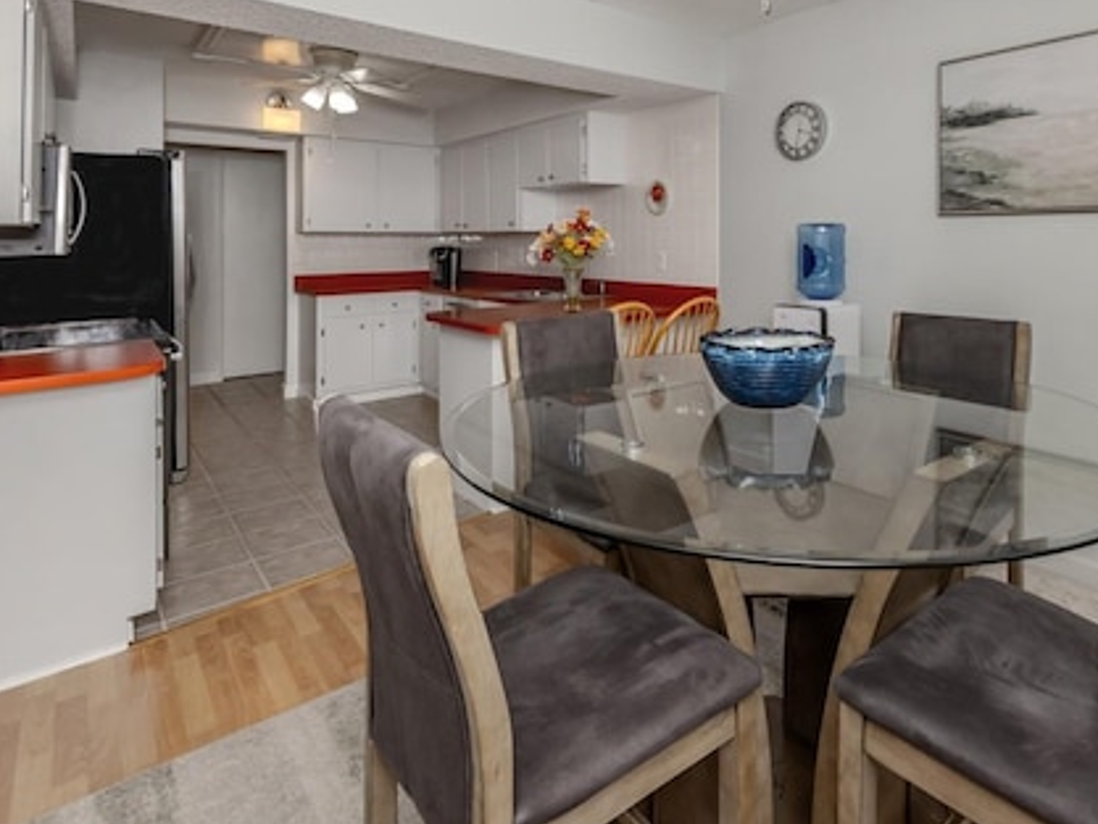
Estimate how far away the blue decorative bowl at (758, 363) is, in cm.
181.2
